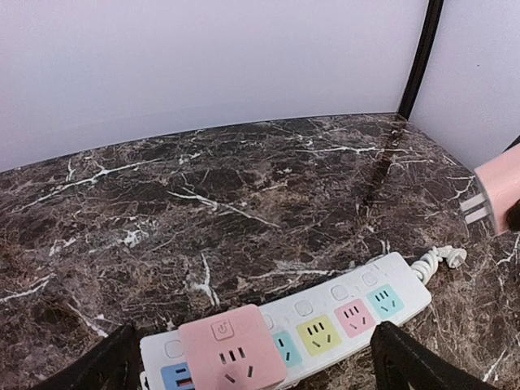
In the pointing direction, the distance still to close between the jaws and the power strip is 0.105 m.
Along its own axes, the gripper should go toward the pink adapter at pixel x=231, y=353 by 0.016 m left and 0.070 m down.
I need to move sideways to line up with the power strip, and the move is 0.058 m right.
